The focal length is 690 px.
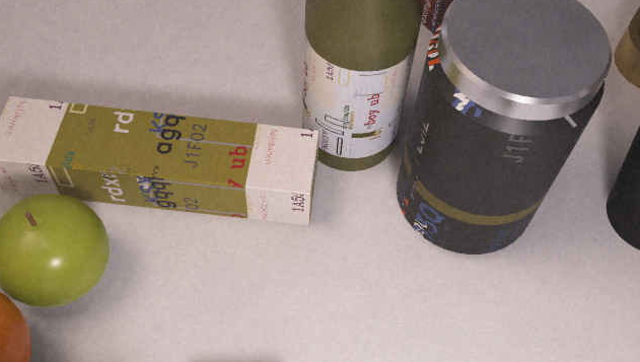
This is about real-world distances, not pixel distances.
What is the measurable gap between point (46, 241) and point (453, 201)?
212mm

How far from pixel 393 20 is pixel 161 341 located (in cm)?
21.3

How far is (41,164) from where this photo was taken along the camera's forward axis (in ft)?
1.317

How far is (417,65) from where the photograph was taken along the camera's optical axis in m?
0.504

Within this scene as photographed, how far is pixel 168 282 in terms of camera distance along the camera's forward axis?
15.88 inches

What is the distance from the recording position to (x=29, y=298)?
360 mm

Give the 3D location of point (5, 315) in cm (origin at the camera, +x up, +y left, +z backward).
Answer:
(-6.5, 15.1, -33.7)

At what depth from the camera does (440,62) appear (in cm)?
32.8

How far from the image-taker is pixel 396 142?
0.465m

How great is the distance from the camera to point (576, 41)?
0.322 m

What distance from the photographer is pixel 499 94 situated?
30.4 cm

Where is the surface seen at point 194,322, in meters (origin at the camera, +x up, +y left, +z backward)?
(-0.080, 0.070, -0.390)

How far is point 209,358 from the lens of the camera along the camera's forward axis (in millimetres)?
380

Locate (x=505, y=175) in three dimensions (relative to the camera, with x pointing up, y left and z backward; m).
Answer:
(0.003, -0.092, -0.343)

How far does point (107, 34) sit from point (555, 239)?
0.342 meters
